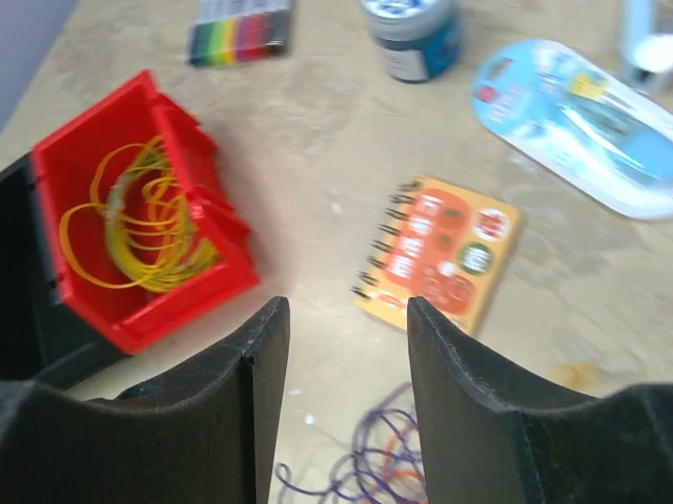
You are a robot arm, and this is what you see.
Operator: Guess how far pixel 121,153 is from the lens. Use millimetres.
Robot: 400
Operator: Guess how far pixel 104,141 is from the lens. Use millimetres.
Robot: 383
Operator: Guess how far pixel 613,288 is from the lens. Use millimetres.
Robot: 274
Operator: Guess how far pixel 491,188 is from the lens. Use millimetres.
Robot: 316
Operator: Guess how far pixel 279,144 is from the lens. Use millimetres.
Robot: 388
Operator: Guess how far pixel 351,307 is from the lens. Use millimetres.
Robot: 331
